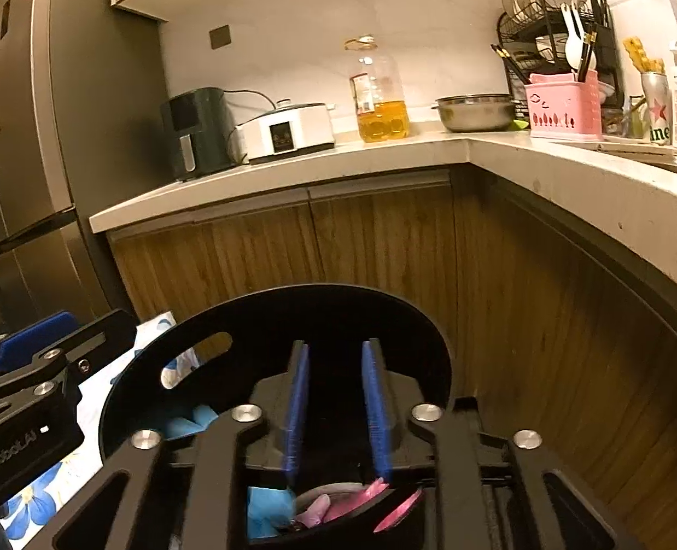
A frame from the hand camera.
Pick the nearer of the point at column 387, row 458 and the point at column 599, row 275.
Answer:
point at column 387, row 458
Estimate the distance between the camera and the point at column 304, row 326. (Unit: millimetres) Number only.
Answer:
297
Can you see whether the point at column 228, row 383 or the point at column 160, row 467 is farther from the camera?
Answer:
point at column 228, row 383
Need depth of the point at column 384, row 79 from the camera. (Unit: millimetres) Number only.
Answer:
849
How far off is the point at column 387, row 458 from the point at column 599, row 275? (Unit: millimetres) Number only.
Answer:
283
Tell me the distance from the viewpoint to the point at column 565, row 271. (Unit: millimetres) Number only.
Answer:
308
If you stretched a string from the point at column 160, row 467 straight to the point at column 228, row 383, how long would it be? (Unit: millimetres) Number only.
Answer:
241
